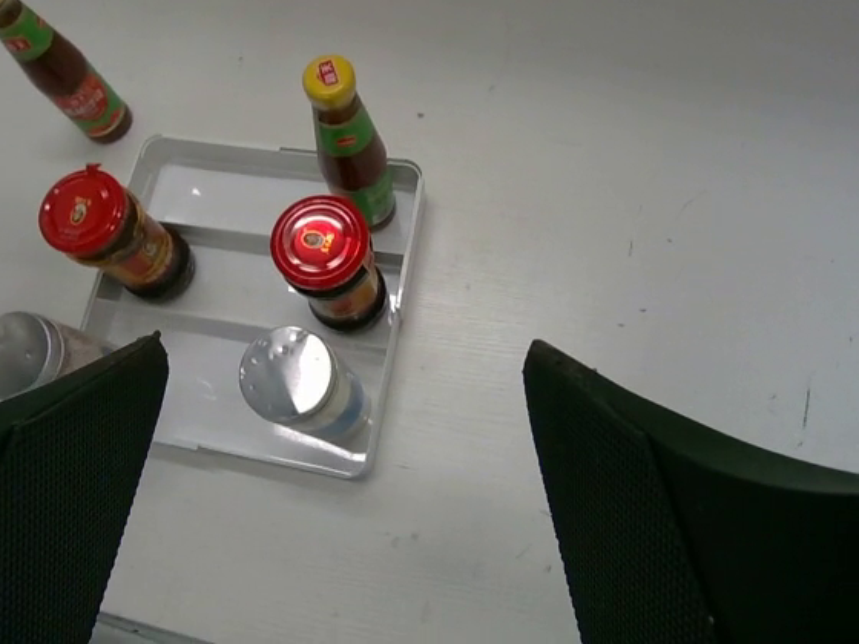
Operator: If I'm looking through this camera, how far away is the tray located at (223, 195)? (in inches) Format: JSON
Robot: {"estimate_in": 22.6}
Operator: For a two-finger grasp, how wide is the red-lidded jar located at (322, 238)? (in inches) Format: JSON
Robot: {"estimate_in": 2.3}
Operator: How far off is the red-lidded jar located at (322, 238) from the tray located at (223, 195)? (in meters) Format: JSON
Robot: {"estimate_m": 0.215}
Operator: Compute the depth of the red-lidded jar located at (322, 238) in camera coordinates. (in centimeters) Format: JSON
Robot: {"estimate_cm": 39.6}
